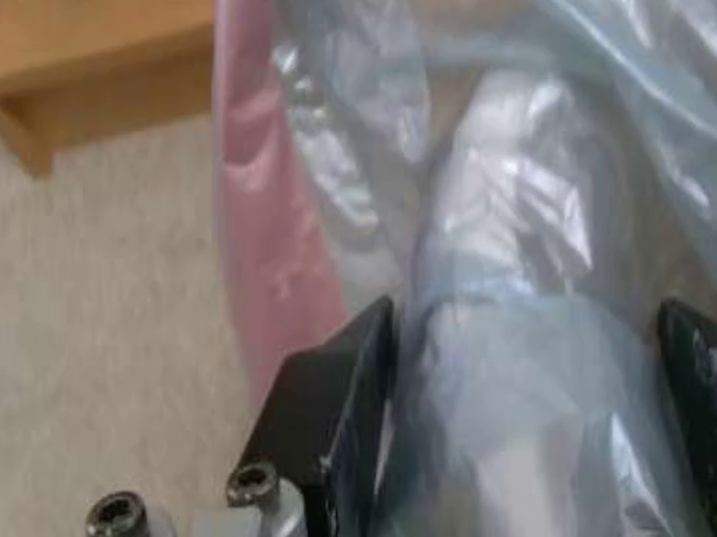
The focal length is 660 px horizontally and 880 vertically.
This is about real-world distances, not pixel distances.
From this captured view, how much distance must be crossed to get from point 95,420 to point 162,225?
0.108 metres

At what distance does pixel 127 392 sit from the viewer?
0.427m

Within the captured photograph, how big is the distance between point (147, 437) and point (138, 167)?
16.0 centimetres

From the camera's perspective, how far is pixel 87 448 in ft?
1.366

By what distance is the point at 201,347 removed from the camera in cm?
42.6

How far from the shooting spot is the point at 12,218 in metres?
0.509

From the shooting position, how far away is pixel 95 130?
51.1 centimetres

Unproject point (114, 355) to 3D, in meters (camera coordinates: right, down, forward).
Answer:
(-0.151, 0.043, 0.439)

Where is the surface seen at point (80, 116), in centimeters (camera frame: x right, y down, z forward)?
(-19.0, -7.8, 50.0)

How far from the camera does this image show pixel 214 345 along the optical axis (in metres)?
0.425

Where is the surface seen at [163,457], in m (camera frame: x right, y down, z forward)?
(-0.112, 0.084, 0.400)

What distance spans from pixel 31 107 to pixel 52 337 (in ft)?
0.400

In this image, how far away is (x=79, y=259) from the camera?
0.479 meters

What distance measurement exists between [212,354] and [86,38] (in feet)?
0.581

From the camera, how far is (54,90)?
48.1cm

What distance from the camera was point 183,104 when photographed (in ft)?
1.639
